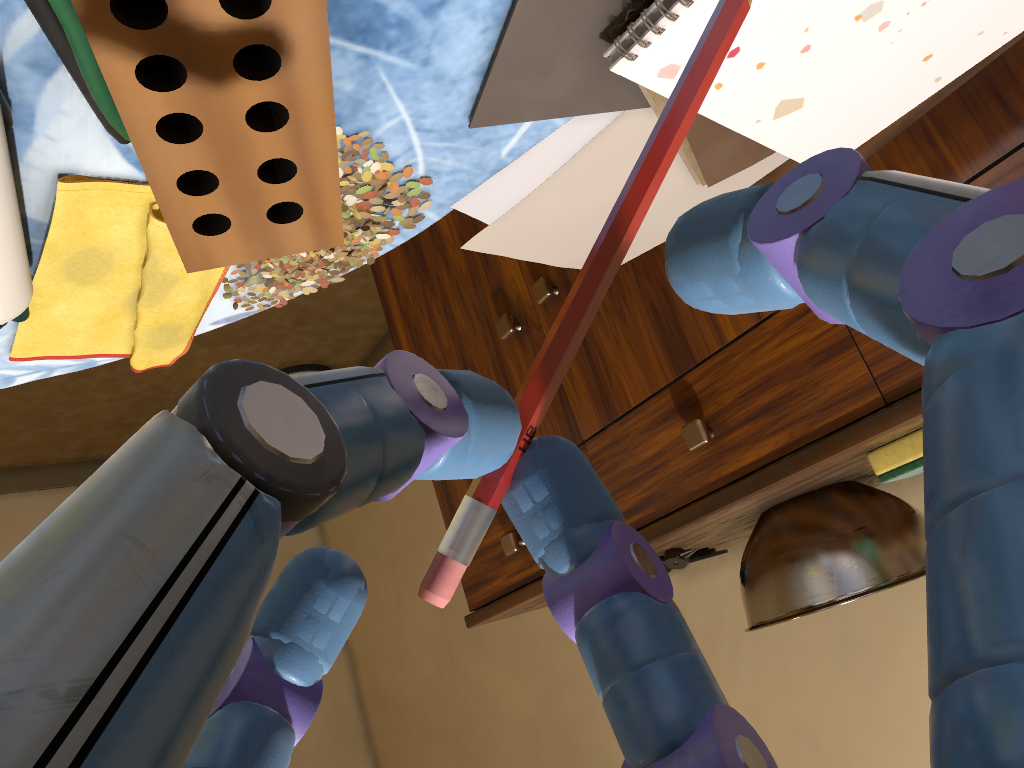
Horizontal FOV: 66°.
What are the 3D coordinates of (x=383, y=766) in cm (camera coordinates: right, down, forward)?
(-42.1, 125.3, 256.8)

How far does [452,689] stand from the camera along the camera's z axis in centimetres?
219.5

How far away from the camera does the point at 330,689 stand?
2.645 metres

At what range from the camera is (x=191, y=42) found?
26.8cm

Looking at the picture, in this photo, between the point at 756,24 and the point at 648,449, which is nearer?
the point at 756,24

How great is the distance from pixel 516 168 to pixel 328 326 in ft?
5.919

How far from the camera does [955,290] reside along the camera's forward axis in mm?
83

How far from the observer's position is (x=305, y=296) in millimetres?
2049

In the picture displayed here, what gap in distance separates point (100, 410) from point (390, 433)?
2453 millimetres

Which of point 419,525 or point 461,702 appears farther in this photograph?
point 419,525

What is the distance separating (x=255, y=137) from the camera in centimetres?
31.8

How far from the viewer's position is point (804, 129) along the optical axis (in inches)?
20.29

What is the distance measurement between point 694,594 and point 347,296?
119.6 cm

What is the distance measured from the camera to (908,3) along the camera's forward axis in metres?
0.429

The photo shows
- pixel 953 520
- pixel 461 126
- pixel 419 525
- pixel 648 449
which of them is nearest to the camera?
pixel 953 520

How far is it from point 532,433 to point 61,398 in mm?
2324

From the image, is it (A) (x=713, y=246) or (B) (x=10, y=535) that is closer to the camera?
(A) (x=713, y=246)

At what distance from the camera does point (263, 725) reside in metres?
0.163

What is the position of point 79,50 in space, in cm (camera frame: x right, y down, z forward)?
(-16.4, -12.7, 29.8)

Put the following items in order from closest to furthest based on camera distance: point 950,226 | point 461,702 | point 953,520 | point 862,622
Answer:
point 953,520 < point 950,226 < point 862,622 < point 461,702

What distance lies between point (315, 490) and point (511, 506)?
80 mm

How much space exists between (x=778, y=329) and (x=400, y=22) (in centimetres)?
51.3

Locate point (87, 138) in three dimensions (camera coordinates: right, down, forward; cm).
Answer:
(-20.6, -11.9, 38.0)
